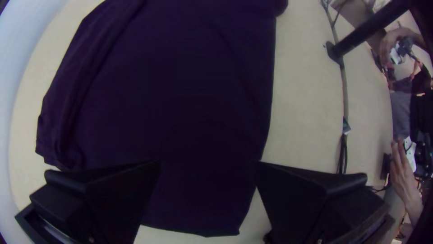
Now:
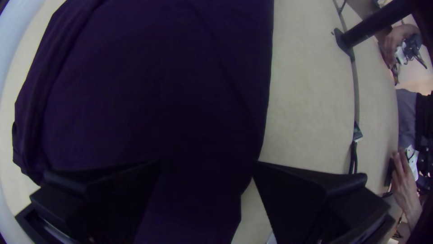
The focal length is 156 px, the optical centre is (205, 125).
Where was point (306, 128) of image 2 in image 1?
[301, 123]
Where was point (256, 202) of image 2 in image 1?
hidden
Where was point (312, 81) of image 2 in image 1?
[305, 87]
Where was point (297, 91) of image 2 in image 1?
[292, 94]
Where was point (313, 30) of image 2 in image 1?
[307, 45]
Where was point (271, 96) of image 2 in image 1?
[273, 98]
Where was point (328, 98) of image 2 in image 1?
[318, 100]
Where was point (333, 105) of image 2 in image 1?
[324, 105]
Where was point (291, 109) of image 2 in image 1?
[288, 108]
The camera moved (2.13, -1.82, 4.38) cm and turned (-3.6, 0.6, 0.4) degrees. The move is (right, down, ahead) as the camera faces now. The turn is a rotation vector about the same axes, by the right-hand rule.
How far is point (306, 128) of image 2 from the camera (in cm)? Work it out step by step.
Same point in image 1: (301, 123)
Lens distortion: too large to triangulate
Estimated depth ≈ 13.9 cm
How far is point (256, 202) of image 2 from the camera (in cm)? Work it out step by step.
Same point in image 1: hidden, so can't triangulate
Estimated depth ≈ 13.1 cm
